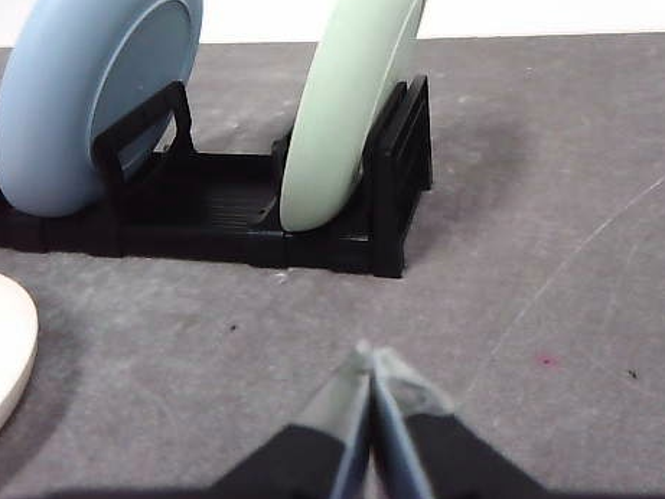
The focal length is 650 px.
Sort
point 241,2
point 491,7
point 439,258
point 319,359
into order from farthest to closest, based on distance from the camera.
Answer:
point 241,2, point 491,7, point 439,258, point 319,359

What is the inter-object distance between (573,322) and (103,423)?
22.7 cm

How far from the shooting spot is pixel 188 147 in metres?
0.49

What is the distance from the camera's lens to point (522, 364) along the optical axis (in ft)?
0.98

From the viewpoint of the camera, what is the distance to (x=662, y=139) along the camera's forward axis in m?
0.47

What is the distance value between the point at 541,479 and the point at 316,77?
0.608 ft

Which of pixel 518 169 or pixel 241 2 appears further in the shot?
pixel 241 2

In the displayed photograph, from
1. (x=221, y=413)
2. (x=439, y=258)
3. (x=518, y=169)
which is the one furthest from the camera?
(x=518, y=169)

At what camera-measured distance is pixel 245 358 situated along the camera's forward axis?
327 mm

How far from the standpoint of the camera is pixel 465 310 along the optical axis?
33.6 centimetres

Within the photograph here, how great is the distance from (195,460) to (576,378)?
0.555 ft

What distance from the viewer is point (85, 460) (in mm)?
286

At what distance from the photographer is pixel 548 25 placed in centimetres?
70.9

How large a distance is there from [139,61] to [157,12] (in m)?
0.03

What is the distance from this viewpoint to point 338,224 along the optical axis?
14.70 inches

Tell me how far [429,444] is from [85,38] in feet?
1.01

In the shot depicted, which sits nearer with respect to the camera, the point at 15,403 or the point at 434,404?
the point at 434,404

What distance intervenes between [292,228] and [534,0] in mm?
498

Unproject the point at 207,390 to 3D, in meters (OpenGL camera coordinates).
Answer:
(-0.059, -0.066, -0.313)

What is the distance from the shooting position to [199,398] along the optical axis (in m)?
0.31

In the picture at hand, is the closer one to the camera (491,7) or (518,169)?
(518,169)

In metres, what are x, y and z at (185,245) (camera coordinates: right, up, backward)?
(-0.090, 0.002, -0.406)

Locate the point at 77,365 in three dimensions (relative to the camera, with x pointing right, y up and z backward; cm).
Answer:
(-12.8, -5.8, -33.9)
